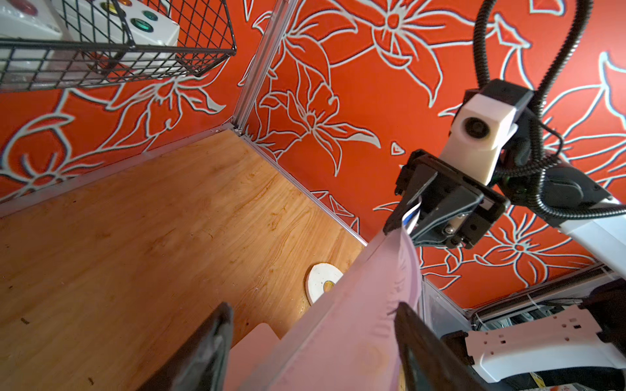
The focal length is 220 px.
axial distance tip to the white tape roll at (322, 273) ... 31.9 cm.
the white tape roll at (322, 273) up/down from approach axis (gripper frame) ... Down by 31.6 cm.
